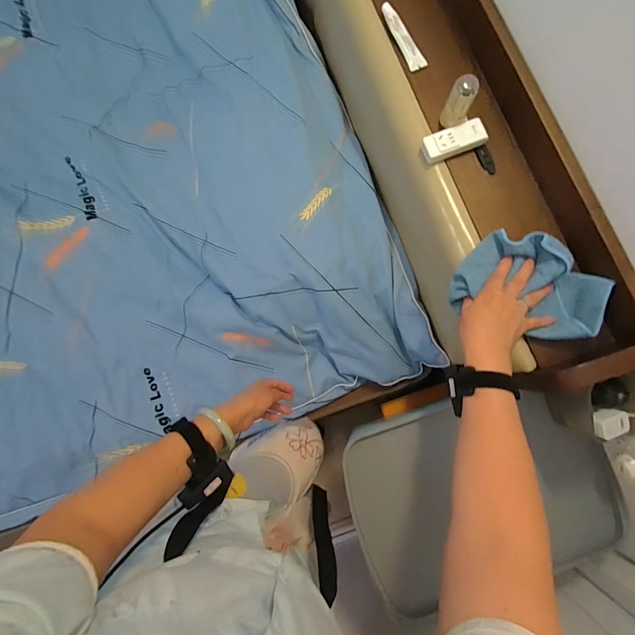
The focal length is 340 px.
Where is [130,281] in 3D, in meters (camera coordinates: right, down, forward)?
(-0.435, -0.085, 0.806)

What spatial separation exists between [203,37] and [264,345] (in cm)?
71.9

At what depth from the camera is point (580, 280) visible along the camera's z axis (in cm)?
46.6

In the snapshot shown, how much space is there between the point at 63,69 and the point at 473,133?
1025 millimetres

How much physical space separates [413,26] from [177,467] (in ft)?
2.418

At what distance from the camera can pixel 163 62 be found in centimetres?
84.0

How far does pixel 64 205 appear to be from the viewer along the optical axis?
862 mm

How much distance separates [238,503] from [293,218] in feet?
1.661

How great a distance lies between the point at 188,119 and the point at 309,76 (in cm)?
28.4

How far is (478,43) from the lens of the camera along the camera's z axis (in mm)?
544

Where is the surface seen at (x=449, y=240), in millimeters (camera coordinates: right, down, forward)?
(207, -120, 530)

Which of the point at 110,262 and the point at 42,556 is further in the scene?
the point at 110,262

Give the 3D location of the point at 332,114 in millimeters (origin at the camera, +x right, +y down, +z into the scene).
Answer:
(33, -439, 733)

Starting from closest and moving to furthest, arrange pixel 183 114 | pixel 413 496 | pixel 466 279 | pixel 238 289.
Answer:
pixel 466 279 < pixel 413 496 < pixel 238 289 < pixel 183 114

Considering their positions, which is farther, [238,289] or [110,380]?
[110,380]

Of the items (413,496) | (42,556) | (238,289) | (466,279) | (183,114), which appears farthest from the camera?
(183,114)

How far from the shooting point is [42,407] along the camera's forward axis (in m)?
0.784

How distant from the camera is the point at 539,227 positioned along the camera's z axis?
1.626 feet

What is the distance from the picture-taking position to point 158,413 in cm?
75.7

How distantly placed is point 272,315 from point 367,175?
1.174ft

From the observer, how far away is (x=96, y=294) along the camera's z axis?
0.819 meters

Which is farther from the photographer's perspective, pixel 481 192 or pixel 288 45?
pixel 288 45

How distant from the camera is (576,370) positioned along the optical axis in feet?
1.407
